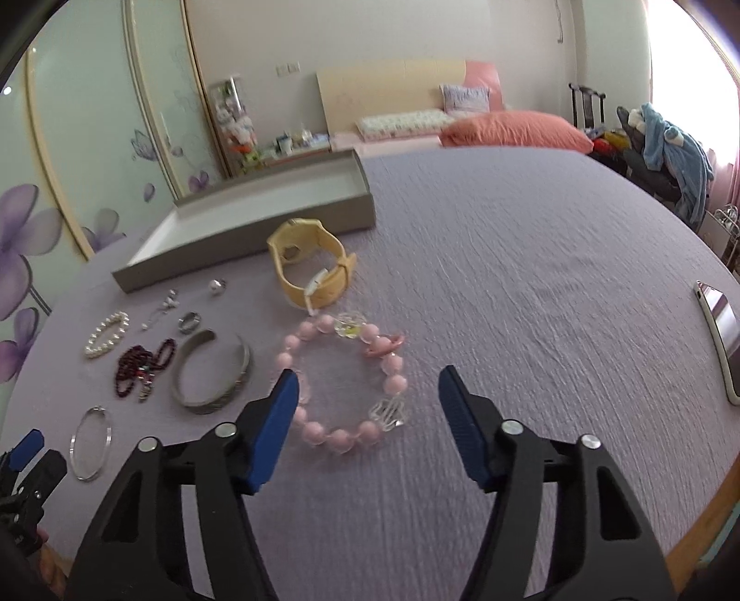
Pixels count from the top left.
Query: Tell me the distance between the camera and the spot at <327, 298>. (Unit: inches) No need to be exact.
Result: 8 in.
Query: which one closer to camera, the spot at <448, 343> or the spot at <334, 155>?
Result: The spot at <448, 343>.
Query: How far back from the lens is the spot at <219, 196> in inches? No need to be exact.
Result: 16 in.
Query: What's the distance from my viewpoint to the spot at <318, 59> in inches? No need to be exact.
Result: 61 in.
